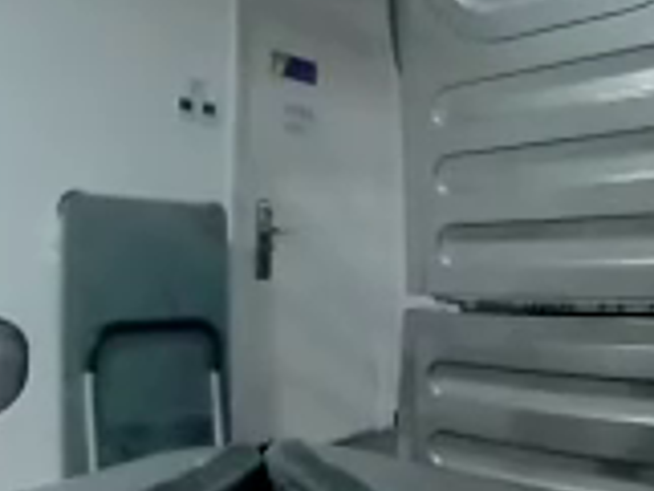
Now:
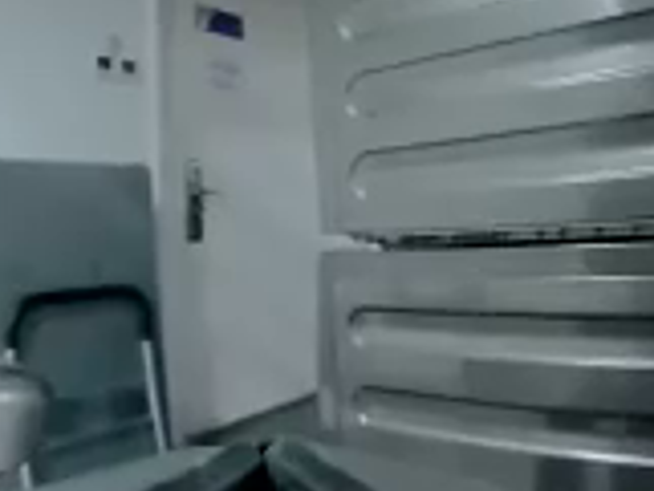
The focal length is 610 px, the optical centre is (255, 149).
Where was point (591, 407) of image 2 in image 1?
[634, 458]
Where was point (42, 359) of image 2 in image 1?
[116, 385]
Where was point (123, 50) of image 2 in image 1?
[204, 93]
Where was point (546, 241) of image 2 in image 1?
[605, 313]
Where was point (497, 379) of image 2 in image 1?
[556, 430]
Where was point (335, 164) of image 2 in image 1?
[422, 232]
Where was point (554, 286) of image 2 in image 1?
[608, 352]
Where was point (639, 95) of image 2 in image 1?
out of view
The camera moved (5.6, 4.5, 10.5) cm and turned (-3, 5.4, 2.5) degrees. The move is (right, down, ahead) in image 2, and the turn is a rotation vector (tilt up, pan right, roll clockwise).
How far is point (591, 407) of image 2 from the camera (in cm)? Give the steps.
Match in image 1: (634, 458)
Lens distortion: too large to triangulate
Estimated depth ≈ 50.4 cm
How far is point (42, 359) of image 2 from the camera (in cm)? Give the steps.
Match in image 1: (116, 385)
Lens distortion: too large to triangulate
Estimated depth ≈ 169.3 cm
